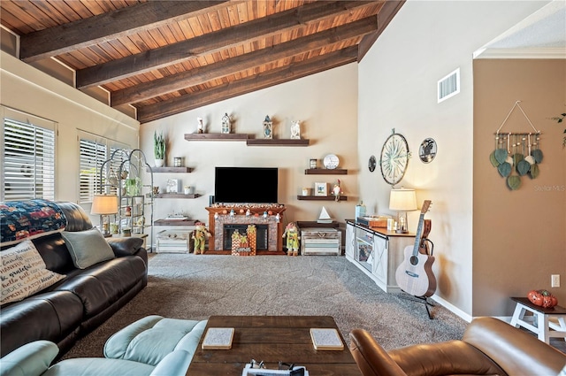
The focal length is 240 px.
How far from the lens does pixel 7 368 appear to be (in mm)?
1062

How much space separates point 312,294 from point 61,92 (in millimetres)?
4312

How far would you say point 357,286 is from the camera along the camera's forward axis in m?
3.37

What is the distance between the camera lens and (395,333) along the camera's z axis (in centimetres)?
224

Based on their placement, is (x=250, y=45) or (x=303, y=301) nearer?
(x=303, y=301)

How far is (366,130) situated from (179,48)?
364 cm

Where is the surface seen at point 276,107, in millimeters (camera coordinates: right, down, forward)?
(-149, -1806, 5410)

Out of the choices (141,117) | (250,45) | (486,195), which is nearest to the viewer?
(486,195)

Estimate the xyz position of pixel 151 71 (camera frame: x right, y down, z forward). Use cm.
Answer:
(-209, -186, 384)

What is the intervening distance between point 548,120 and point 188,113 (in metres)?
5.71

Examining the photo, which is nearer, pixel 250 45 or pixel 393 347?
pixel 393 347

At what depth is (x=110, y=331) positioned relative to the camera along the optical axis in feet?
7.31

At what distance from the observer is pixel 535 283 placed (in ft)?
7.89

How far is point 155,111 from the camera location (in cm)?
518

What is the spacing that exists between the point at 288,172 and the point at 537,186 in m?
3.89

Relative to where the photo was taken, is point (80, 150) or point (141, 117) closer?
point (80, 150)

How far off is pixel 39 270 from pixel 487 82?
179 inches

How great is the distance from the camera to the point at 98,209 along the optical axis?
3438mm

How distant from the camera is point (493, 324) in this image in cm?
145

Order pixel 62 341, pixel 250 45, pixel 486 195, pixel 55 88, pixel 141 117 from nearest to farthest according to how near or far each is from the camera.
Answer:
1. pixel 62 341
2. pixel 486 195
3. pixel 55 88
4. pixel 250 45
5. pixel 141 117

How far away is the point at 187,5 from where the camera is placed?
2551 millimetres

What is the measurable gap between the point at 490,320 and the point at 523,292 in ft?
4.85

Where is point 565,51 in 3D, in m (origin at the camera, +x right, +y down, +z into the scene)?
(2.73, -1.32, 2.33)
